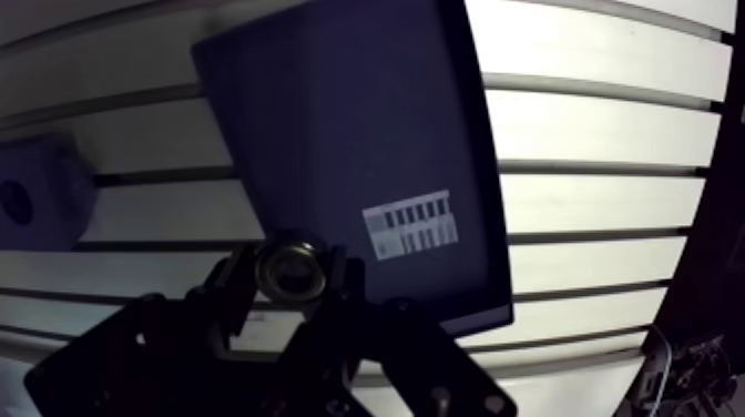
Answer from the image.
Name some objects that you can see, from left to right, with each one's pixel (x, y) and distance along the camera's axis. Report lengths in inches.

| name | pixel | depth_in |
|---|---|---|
| purple block with hole | [48, 192] | 8.3 |
| dark blue box | [360, 125] | 8.6 |

